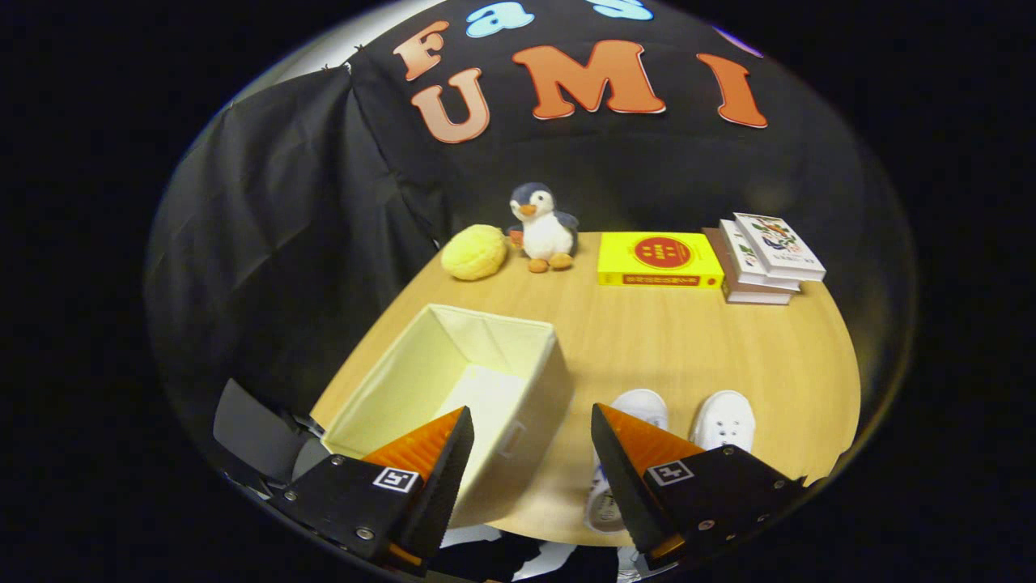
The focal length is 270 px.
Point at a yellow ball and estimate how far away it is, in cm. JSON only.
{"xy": [474, 252], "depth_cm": 59.2}
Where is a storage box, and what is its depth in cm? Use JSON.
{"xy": [454, 380], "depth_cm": 39.1}
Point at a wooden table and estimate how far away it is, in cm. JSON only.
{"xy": [664, 339], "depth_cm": 38.4}
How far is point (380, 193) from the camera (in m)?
0.88
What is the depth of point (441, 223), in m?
1.04
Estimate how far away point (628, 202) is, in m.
0.68
